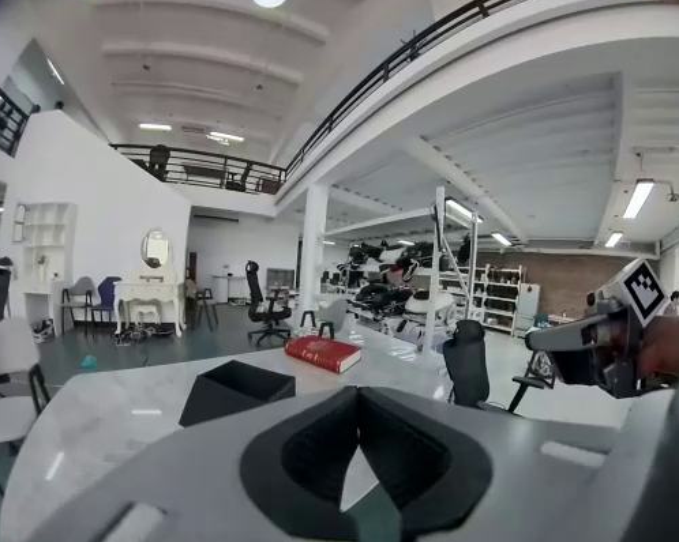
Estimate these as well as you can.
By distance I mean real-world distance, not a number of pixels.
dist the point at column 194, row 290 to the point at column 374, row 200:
3.73 metres
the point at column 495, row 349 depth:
3.52 metres
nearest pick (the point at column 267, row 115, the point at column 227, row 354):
the point at column 227, row 354
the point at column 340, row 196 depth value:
3.72 metres
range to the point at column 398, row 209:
4.51 metres
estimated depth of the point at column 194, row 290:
3.04 metres
